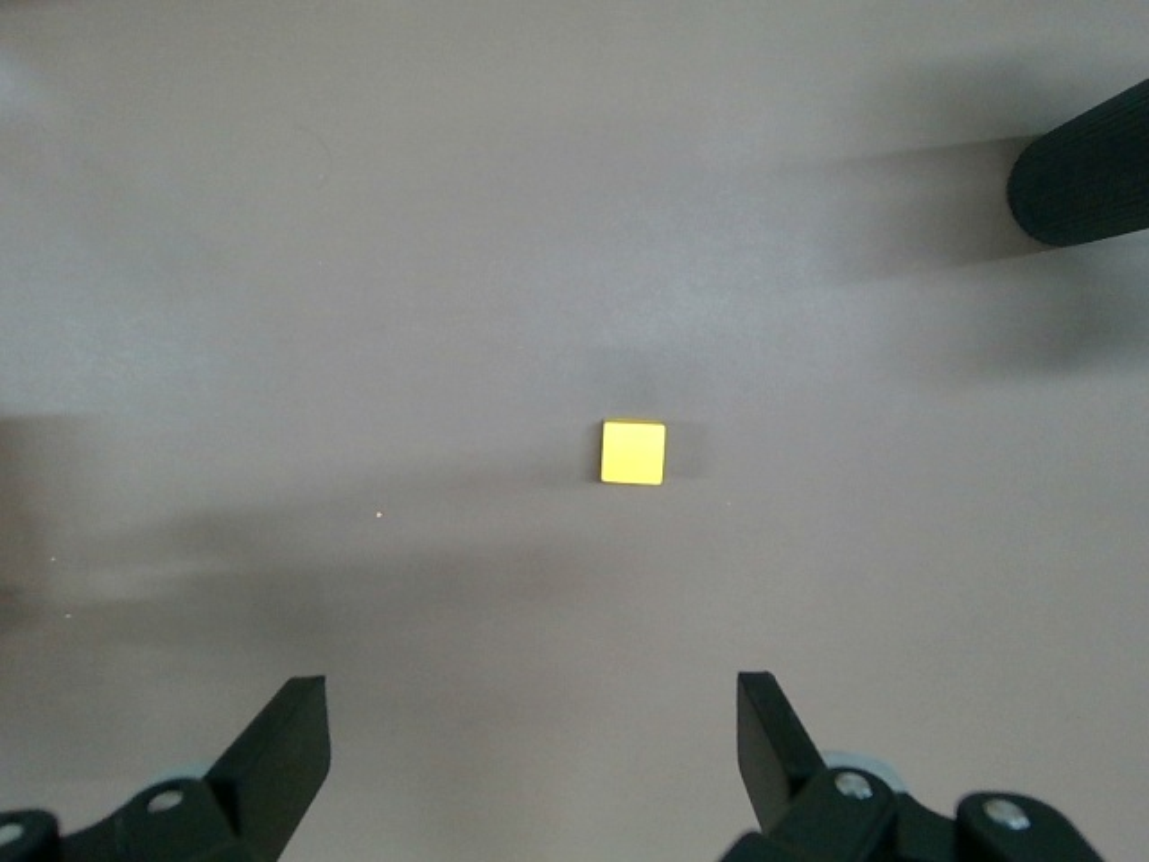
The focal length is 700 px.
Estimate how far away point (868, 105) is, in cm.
57.9
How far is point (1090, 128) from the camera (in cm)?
48.6
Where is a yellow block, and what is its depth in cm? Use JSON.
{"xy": [634, 453], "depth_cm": 56.3}
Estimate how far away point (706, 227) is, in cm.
59.4
